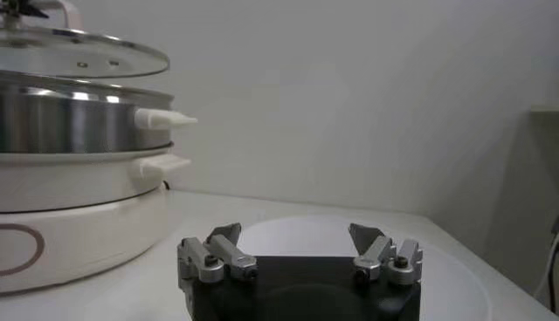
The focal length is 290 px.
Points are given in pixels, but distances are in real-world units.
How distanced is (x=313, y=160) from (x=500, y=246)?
1.688ft

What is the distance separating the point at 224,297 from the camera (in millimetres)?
130

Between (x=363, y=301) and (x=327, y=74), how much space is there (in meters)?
0.596

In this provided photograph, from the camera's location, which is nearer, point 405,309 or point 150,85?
point 405,309

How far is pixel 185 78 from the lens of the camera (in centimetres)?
68.1

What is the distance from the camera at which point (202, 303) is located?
12.7 centimetres

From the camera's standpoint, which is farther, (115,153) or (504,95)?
(504,95)

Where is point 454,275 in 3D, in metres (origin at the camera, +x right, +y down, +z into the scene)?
(0.224, 0.148, 0.369)

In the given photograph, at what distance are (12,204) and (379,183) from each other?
0.651m

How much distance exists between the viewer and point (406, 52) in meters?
0.640

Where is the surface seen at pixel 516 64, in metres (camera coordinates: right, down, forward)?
(0.521, -0.218, 0.632)

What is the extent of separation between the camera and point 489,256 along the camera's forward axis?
710 millimetres

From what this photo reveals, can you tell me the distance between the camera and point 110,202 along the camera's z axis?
13.22 inches

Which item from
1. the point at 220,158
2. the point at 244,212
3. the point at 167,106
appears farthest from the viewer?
the point at 220,158

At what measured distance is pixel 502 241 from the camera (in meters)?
0.703

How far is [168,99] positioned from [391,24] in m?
0.514

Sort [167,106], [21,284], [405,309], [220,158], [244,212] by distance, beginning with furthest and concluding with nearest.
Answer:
[220,158]
[244,212]
[167,106]
[21,284]
[405,309]

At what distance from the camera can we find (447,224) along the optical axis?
0.705 m

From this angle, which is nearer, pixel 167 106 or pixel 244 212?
pixel 167 106

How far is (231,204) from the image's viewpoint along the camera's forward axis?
0.648 metres

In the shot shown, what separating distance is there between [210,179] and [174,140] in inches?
5.18

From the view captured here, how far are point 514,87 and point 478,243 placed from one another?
1.248ft

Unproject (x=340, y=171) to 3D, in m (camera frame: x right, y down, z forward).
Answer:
(0.139, 0.023, 0.694)
